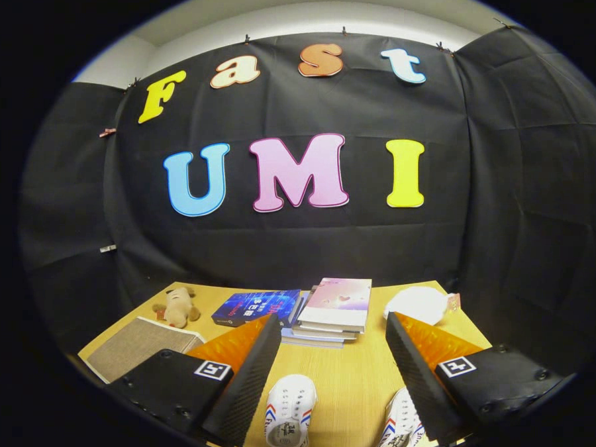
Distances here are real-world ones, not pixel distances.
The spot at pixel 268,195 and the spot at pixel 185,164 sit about 0.423 m from each other.
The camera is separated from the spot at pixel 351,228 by 0.807 m.
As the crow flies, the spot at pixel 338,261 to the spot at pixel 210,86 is 1.086 m.
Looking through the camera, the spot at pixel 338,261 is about 0.834 m away.
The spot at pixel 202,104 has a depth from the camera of 0.780 m.
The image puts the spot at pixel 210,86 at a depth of 0.762 m.
